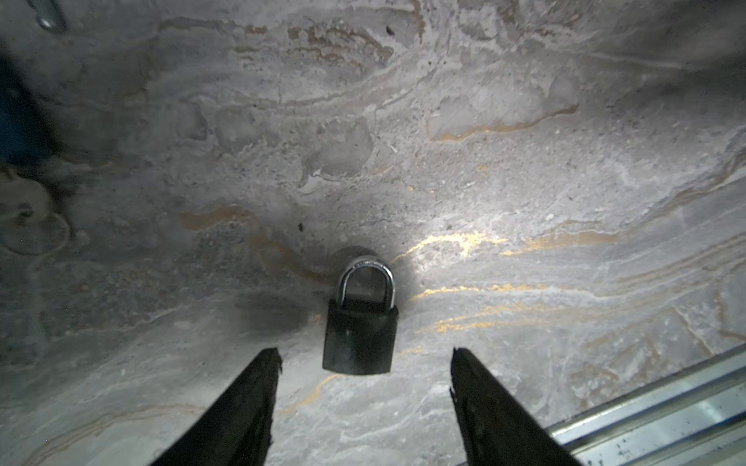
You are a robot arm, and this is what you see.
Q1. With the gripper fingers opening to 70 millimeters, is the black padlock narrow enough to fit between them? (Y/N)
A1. Y

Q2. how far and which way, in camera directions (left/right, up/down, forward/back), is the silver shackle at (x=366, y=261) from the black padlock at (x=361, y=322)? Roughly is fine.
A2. 2 millimeters to the right, 24 millimeters up, 6 millimeters forward

